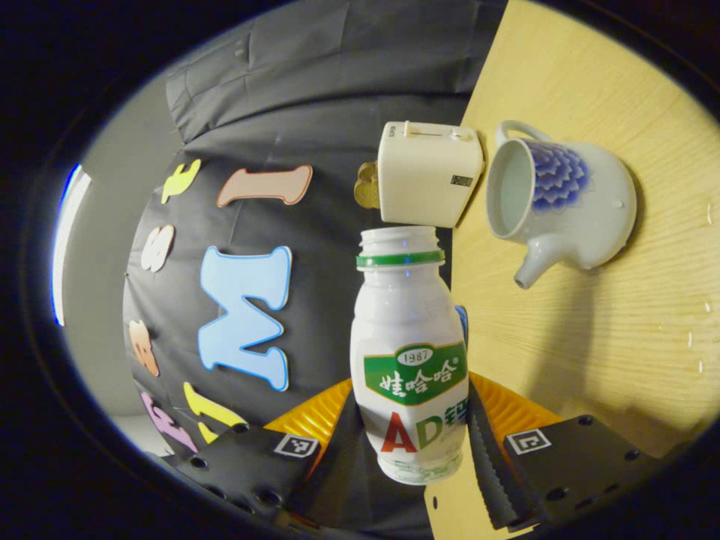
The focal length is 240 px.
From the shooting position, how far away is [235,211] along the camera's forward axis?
2.190 feet

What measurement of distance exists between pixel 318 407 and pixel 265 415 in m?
0.60

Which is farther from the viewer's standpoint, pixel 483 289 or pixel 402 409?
pixel 483 289

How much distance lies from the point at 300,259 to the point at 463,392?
1.775ft

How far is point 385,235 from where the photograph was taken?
3.87 inches

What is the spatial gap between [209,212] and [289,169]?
0.32m

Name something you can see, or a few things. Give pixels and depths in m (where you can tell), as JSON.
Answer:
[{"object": "toaster", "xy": [428, 172], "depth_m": 0.349}, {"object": "teapot", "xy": [561, 202]}, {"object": "water bottle", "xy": [409, 352]}]

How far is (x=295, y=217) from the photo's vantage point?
623 mm

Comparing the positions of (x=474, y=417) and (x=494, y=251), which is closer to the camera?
(x=474, y=417)

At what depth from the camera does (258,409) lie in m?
0.51

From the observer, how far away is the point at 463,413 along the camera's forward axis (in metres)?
0.09

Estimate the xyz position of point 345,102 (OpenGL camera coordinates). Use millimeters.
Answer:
(-93, 675, -661)

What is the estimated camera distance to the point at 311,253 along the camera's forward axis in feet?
1.93

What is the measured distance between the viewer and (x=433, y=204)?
0.43 metres

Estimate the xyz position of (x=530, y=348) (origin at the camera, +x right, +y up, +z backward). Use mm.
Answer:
(151, -82, -166)

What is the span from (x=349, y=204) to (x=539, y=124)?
50.0cm

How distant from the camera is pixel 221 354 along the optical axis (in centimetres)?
56.0

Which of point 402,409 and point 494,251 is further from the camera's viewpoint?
point 494,251
